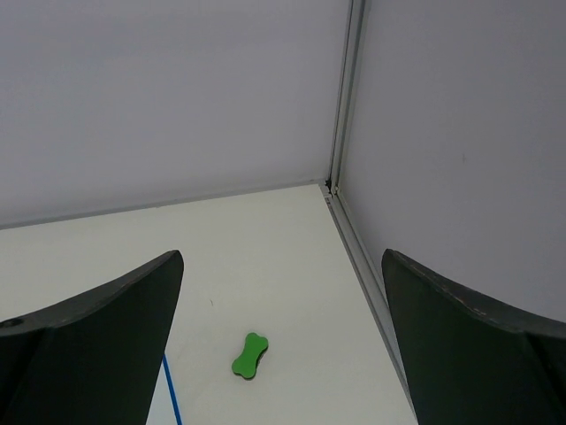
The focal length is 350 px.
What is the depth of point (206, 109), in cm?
71.3
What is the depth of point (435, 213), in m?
0.520
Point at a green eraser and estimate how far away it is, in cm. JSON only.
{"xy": [244, 367], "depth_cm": 56.5}
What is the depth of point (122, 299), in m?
0.097
